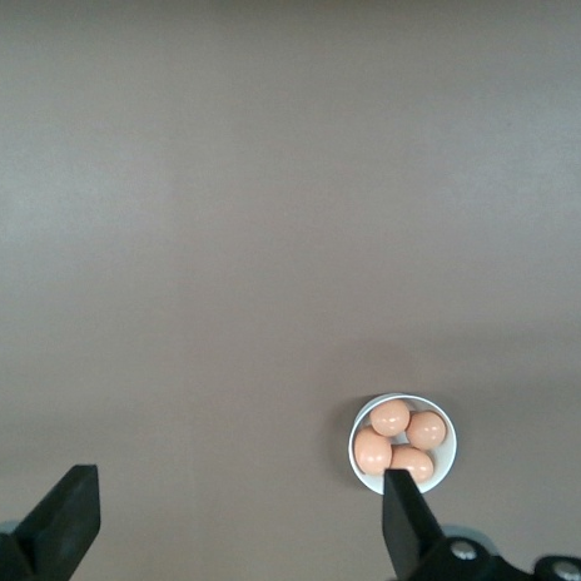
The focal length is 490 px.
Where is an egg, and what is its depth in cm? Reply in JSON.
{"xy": [390, 418], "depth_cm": 51.8}
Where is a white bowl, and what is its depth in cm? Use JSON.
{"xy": [442, 456], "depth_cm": 53.6}
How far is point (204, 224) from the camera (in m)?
0.544
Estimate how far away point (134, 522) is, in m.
0.588
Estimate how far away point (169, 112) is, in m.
0.530
